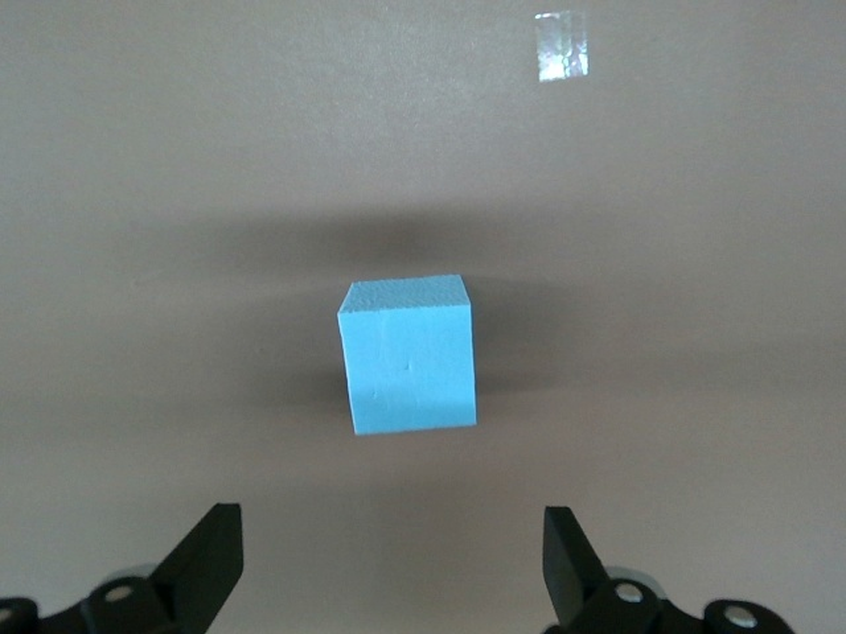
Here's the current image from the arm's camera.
**Question:** aim check on the blue block, tolerance 3 cm
Return a boolean.
**Answer:** False

**Question:** What is the distance between the camera and the blue block? No need to be exact.
**Answer:** Close to 24 cm.

